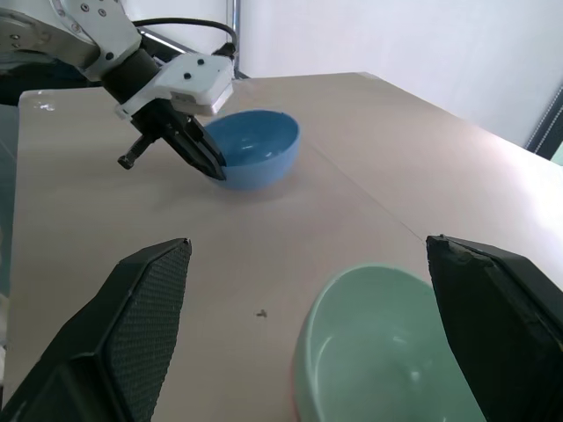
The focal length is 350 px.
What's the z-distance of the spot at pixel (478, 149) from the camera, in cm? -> 57.9
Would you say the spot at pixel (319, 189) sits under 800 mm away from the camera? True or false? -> True.
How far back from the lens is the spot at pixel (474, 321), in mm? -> 75
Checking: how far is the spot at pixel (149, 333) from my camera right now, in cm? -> 7.2
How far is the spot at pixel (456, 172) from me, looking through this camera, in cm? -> 51.1
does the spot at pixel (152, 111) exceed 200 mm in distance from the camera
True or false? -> True.
